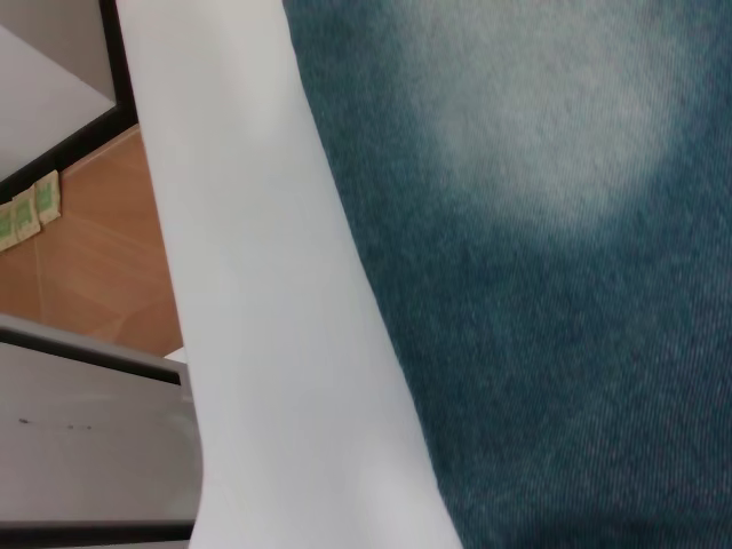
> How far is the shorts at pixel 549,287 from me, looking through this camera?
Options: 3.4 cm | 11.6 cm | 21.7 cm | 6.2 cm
21.7 cm
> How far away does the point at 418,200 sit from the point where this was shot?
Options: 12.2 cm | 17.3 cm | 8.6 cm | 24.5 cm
24.5 cm
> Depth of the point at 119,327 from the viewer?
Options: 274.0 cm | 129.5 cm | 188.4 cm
129.5 cm
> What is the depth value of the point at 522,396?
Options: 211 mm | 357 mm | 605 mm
211 mm
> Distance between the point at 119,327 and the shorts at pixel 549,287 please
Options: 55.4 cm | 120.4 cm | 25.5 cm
120.4 cm
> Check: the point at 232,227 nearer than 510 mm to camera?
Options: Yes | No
Yes
